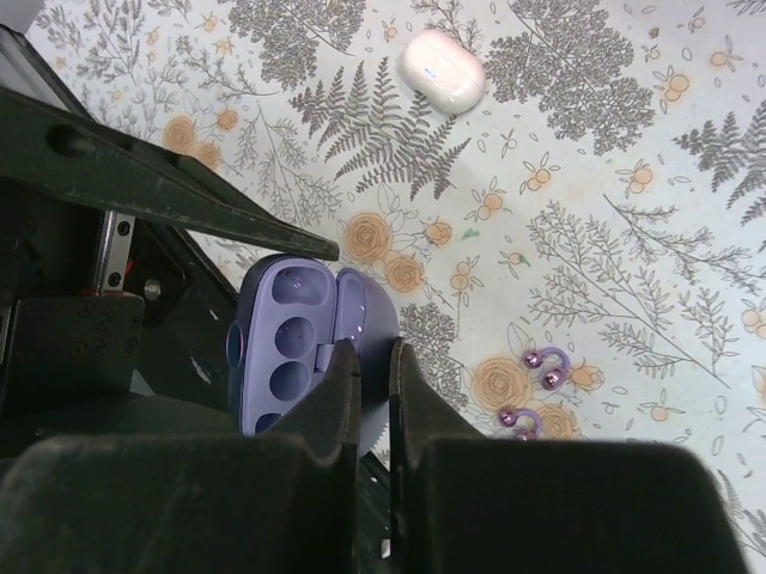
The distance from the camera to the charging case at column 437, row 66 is thirteen inches.
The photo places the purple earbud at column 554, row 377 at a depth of twelve inches.
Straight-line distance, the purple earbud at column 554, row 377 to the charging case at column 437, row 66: nine inches.
